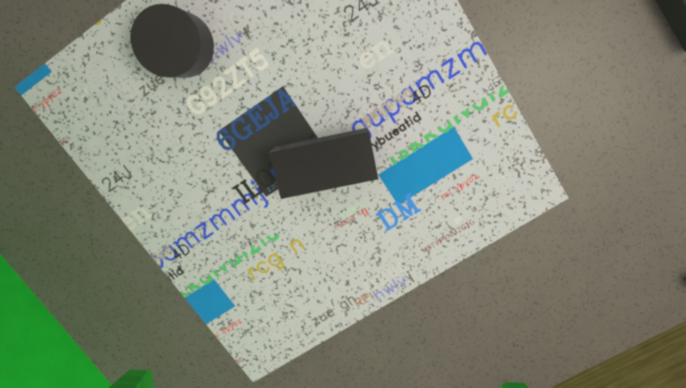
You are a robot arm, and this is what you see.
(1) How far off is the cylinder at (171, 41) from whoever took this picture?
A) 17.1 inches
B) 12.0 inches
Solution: B)
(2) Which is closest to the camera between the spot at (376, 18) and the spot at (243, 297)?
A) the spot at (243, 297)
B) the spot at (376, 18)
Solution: B)
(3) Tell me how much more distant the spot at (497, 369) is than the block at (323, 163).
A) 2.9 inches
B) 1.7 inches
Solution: A)
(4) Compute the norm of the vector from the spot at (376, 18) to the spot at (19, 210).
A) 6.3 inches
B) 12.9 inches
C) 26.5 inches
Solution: B)
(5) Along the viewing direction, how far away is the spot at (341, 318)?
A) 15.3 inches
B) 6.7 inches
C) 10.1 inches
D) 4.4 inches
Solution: A)
